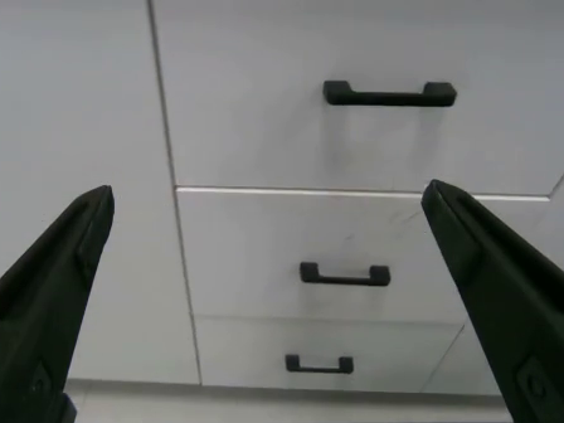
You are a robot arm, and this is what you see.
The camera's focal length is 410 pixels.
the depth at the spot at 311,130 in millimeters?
The spot at 311,130 lies at roughly 365 millimetres from the camera.
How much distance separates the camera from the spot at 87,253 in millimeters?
The distance from the camera to the spot at 87,253 is 98 millimetres.
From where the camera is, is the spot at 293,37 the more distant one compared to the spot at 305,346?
No.
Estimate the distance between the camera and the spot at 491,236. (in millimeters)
From where the picture was taken, the spot at 491,236 is about 104 millimetres away.
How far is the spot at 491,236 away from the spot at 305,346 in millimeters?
distance from the spot at 491,236 to the spot at 305,346 is roughly 501 millimetres
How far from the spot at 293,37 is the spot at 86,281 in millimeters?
A string stretched from the spot at 86,281 to the spot at 293,37 would measure 267 millimetres.
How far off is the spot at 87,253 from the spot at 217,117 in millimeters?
The Euclidean distance from the spot at 217,117 to the spot at 87,253 measures 267 millimetres.
